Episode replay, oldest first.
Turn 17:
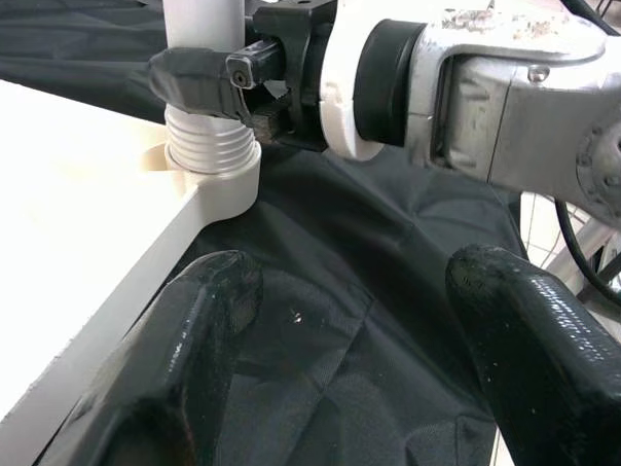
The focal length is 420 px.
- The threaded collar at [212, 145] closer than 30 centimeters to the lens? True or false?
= true
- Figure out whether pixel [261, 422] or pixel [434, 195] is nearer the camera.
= pixel [261, 422]
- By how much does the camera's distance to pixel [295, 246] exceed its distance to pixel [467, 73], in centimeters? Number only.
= 11.3
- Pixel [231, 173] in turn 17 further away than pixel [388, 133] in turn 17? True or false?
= true
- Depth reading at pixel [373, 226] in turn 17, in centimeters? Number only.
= 25.2
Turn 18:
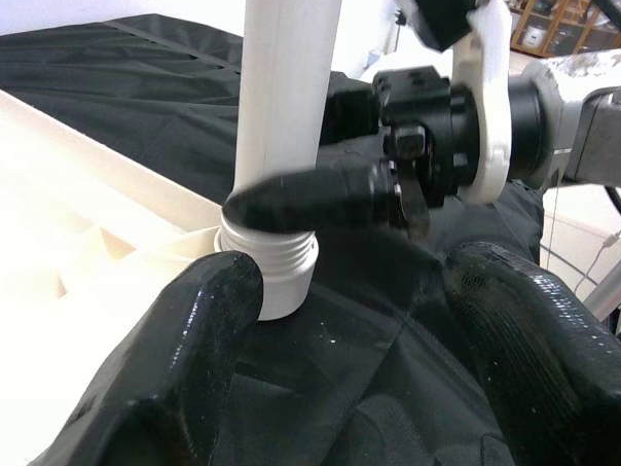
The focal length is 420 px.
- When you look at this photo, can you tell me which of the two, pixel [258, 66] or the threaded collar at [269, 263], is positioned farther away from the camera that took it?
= threaded collar at [269, 263]
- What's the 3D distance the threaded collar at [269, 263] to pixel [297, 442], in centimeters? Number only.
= 7.7
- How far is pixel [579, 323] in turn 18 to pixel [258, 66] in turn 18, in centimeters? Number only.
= 13.6
